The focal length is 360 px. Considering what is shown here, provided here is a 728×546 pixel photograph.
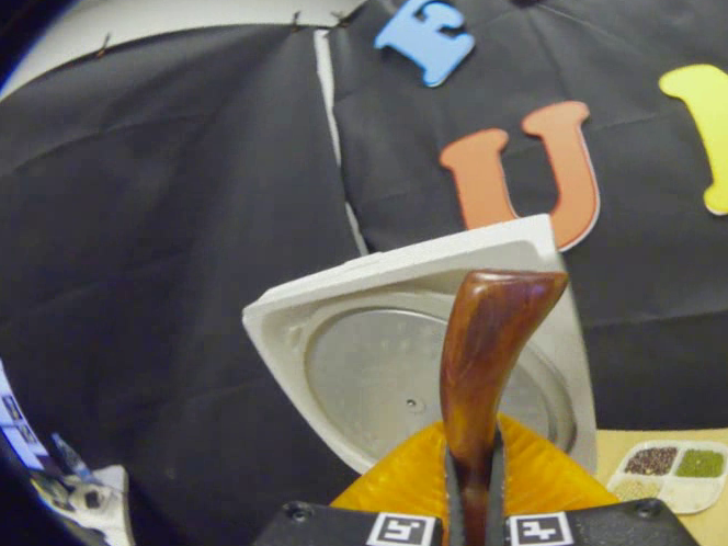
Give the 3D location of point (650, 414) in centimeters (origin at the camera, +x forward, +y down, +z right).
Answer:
(40.7, 28.8, 46.9)

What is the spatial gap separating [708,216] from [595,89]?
318mm

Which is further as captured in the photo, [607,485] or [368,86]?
[368,86]

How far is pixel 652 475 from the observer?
10.71 inches

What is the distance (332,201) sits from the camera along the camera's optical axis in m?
0.887

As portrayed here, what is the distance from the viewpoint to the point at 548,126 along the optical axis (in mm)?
515

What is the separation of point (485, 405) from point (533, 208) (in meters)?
0.567

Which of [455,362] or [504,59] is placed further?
[504,59]

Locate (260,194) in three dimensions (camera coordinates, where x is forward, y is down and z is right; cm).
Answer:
(75.6, -19.4, -24.3)

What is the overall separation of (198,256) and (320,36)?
0.879m

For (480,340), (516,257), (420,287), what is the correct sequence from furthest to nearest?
(420,287), (516,257), (480,340)

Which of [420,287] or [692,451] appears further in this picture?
[692,451]

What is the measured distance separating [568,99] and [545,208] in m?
0.242

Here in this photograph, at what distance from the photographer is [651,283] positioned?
1.330 feet

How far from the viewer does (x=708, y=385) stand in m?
0.338

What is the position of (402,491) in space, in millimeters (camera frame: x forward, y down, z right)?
(84, 71, 6)

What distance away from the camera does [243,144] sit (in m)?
0.739

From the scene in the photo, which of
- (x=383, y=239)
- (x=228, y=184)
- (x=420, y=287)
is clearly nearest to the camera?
(x=420, y=287)

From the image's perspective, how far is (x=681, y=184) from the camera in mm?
355

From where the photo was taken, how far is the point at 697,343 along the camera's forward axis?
353mm

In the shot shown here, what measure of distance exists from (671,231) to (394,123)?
2.177 ft

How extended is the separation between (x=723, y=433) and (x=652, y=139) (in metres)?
0.559

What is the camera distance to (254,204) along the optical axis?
743mm
